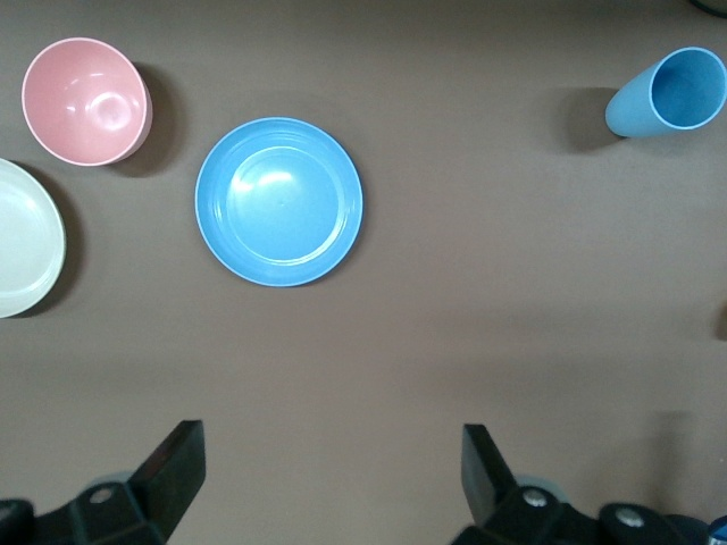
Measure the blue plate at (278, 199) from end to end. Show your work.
Physical size: about 20.0 cm
Edge pixels: (278, 118), (278, 285)
Apparent size = 285 - 118 = 167 px
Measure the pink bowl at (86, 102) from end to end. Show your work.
Physical size: about 13.4 cm
Edge pixels: (28, 121), (143, 82)
Apparent size = sqrt((143 - 28)^2 + (121 - 82)^2) = 121 px
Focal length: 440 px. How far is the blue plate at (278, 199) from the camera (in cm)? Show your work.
Depth = focal length * physical size / apparent size = 440 * 20.0 / 167 = 52.7 cm
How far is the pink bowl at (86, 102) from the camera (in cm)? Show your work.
Depth = focal length * physical size / apparent size = 440 * 13.4 / 121 = 48.7 cm
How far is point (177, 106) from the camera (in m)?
0.530
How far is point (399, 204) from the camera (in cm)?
54.5
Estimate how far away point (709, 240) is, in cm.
55.0
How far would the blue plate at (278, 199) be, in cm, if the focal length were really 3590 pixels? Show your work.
Depth = focal length * physical size / apparent size = 3590 * 20.0 / 167 = 429.9 cm
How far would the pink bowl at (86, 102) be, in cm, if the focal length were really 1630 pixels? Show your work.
Depth = focal length * physical size / apparent size = 1630 * 13.4 / 121 = 180.5 cm
